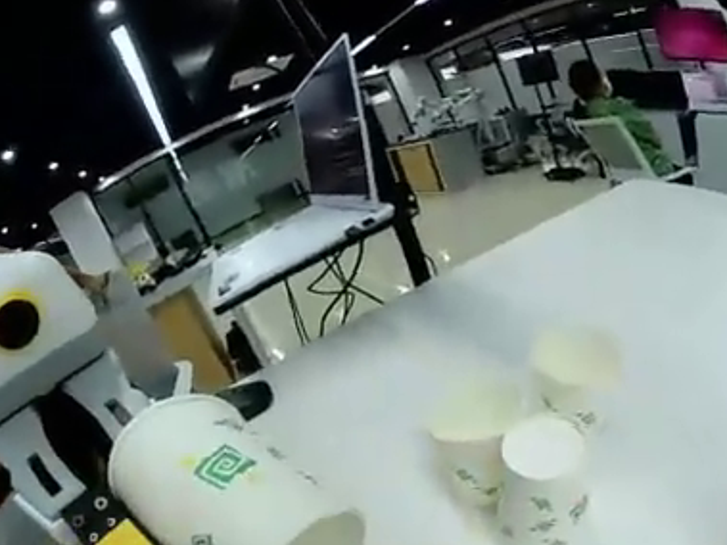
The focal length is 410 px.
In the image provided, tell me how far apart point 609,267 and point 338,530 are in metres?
0.58

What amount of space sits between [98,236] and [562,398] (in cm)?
560.3

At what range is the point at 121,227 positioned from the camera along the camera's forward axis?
15.624 ft

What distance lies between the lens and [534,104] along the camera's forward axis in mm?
4701

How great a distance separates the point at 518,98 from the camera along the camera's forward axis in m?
4.85

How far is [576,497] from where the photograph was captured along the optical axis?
0.586 feet

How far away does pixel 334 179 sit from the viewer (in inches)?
25.87

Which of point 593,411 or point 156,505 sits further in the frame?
point 593,411

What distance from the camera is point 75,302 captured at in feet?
0.48

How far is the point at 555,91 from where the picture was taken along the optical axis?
4.14m

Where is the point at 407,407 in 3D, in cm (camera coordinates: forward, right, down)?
(39.3, 4.7, 13.5)

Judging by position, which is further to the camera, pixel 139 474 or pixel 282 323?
pixel 282 323

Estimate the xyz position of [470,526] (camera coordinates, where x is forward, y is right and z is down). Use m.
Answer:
(0.239, 0.085, 0.173)

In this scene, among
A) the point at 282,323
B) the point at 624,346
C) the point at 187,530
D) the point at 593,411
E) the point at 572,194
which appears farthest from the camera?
the point at 572,194

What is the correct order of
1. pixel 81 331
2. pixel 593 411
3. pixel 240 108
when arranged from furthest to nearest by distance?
pixel 240 108
pixel 593 411
pixel 81 331

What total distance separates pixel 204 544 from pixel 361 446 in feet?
0.93

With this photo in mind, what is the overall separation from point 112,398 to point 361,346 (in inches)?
16.15

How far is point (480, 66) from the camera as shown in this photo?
5.05 m

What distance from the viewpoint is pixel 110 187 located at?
463.0cm

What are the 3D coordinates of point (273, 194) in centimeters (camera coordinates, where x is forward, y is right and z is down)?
(551.4, -121.8, -112.0)

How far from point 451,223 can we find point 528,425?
3.33 meters

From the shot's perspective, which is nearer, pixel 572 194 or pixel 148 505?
pixel 148 505

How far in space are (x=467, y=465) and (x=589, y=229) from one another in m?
0.62
